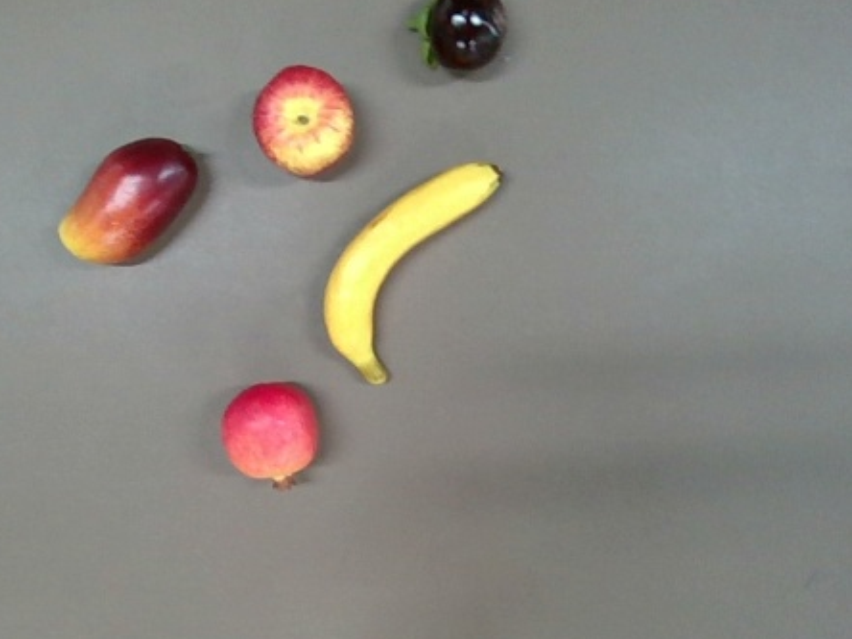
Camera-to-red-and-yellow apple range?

roughly 532 mm

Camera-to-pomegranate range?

roughly 574 mm

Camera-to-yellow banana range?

roughly 569 mm

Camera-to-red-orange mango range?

roughly 555 mm

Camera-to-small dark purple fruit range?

roughly 521 mm

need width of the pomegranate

roughly 77 mm

